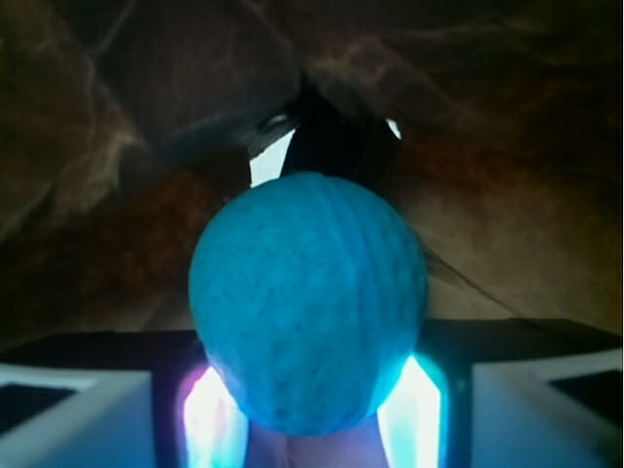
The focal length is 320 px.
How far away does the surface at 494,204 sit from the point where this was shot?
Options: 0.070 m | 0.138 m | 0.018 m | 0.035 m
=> 0.070 m
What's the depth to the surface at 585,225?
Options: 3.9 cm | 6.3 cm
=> 6.3 cm
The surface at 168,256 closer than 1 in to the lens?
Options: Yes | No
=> No
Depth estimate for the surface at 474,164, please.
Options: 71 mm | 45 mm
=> 71 mm
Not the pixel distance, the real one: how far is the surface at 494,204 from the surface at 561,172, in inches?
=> 0.6 in
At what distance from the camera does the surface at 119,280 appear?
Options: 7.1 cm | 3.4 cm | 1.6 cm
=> 7.1 cm
